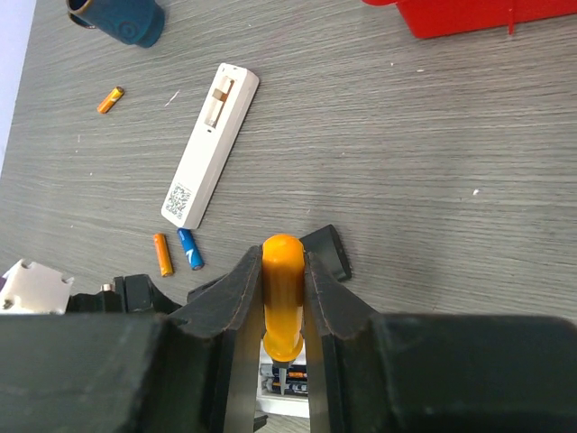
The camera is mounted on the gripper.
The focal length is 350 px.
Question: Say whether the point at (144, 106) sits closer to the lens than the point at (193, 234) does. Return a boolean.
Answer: false

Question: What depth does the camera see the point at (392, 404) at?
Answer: around 29 millimetres

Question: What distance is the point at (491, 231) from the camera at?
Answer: around 201 millimetres

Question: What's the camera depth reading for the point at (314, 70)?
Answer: around 281 millimetres

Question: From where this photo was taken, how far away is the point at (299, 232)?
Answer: around 268 millimetres

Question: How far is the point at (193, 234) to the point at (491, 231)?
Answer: around 242 millimetres

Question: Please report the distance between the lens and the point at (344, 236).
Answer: around 248 millimetres

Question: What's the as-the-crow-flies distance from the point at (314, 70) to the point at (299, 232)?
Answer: around 129 millimetres

